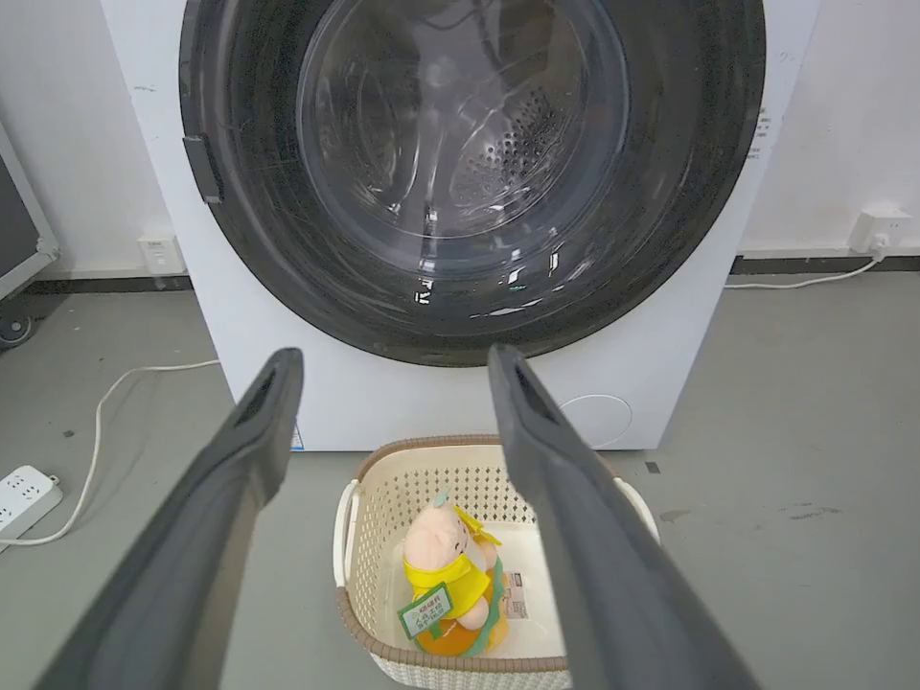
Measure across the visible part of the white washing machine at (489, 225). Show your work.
Real size ≈ 59.6 cm
Edges: (173, 225), (745, 225)
Size in the image = 745 - 173 = 572 px
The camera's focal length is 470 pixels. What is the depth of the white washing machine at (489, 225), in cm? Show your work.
Distance = focal length * real size / size in the image = 470 * 59.6 / 572 = 49.0 cm
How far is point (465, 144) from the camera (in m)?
0.475
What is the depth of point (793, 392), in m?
0.791
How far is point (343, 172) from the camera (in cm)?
49.1
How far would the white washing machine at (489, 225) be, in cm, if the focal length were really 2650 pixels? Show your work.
Distance = focal length * real size / size in the image = 2650 * 59.6 / 572 = 276.1 cm
